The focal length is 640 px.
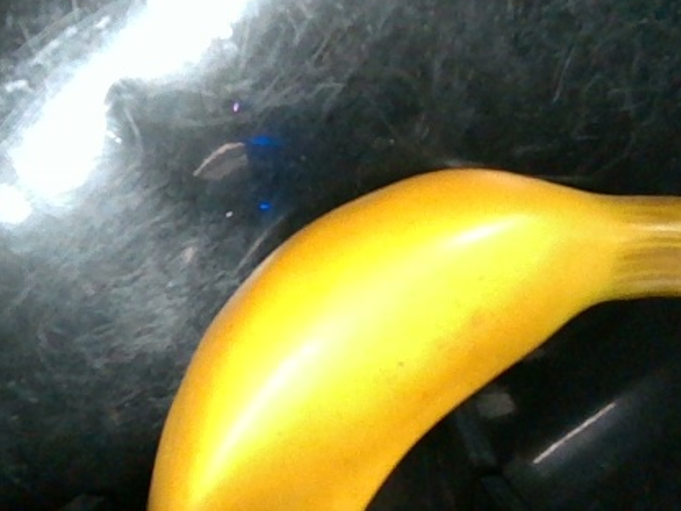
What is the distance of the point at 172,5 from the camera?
113mm

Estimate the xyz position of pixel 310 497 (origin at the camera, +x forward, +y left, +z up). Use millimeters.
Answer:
(95, 5, -36)

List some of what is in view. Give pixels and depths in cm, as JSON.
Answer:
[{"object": "banana", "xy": [365, 367], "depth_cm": 9.3}]

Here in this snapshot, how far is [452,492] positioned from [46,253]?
0.099 metres

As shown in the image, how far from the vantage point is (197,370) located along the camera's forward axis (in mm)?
104

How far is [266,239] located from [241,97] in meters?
0.028

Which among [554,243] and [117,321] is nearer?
[554,243]

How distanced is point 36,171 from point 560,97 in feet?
0.332

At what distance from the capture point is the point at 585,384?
13.8cm

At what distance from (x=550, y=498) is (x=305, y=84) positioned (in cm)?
10.5

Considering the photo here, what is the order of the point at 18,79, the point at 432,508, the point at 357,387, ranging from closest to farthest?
1. the point at 357,387
2. the point at 18,79
3. the point at 432,508

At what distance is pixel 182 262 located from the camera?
124 millimetres

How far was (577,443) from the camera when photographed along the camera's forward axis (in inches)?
5.54

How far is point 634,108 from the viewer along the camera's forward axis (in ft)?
0.410

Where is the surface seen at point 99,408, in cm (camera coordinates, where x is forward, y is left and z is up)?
(13.0, 4.9, -3.1)

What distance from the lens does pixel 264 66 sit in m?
0.117

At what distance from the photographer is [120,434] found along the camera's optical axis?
0.131 m

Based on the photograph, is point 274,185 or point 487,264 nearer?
point 487,264
